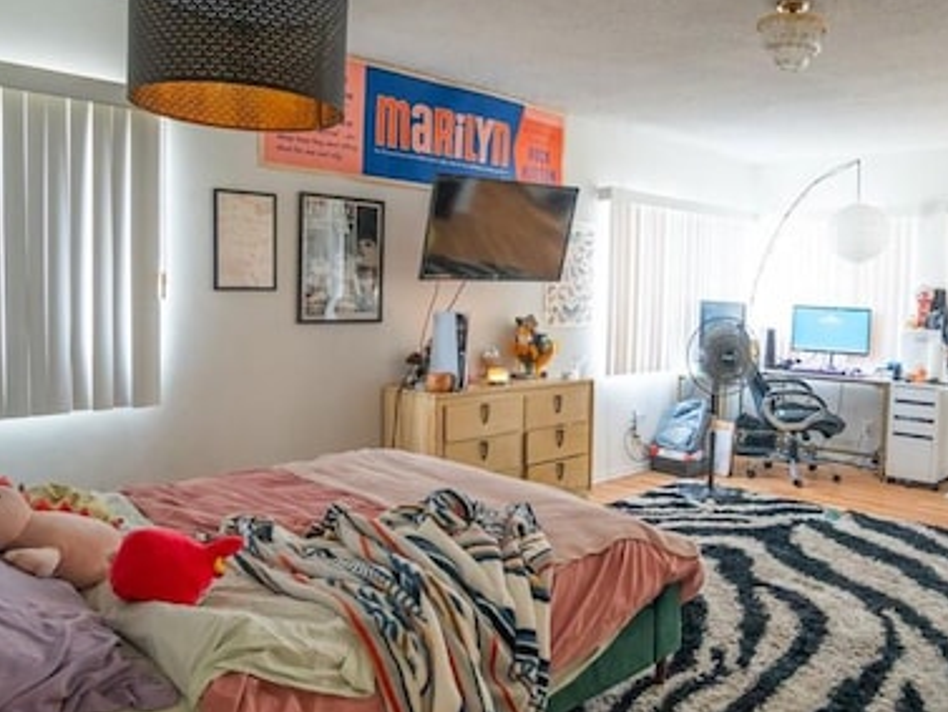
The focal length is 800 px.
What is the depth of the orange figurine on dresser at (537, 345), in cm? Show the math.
Edges: (534, 315), (534, 376)
Real span: about 37.0 cm
Span in pixels = 376 - 315 = 61 px
Distance = focal length * real span / span in pixels = 800 * 37.0 / 61 = 485.2 cm
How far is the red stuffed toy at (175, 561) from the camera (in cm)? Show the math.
Edges: (110, 563), (225, 569)
Real span: about 25.3 cm
Span in pixels = sqrt((225 - 110)^2 + (569 - 563)^2) = 115 px
Distance = focal length * real span / span in pixels = 800 * 25.3 / 115 = 176.0 cm
